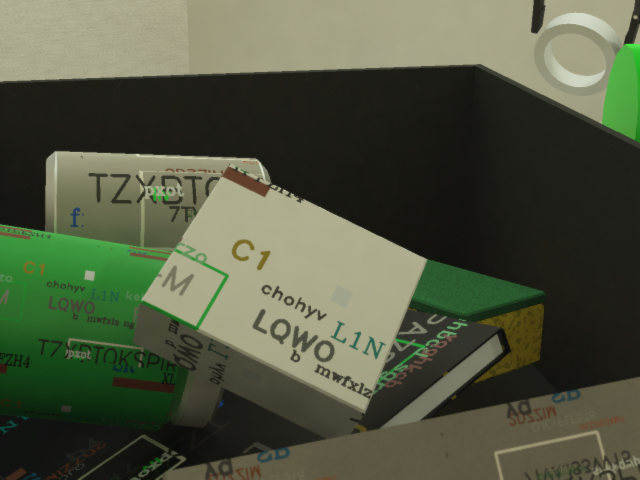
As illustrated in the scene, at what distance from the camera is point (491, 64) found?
343.3 cm

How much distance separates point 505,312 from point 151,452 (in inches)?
7.77

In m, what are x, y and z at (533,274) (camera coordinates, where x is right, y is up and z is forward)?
(0.135, -0.022, 0.576)

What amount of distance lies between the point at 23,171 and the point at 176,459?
0.970 feet

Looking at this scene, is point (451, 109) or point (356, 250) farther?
point (451, 109)

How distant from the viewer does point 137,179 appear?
441 mm

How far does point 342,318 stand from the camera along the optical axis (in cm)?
32.1

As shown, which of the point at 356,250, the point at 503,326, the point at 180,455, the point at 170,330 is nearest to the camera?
the point at 170,330

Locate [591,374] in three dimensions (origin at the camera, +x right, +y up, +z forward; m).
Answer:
(0.153, -0.076, 0.515)

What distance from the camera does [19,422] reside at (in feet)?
1.470

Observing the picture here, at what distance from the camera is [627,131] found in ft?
1.862

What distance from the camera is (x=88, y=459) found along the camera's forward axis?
1.267 feet

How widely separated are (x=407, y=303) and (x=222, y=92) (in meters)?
0.310

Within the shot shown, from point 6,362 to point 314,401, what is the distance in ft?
0.362

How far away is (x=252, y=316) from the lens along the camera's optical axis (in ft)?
1.024

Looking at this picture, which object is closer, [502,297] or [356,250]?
[356,250]

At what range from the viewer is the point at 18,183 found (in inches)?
23.23
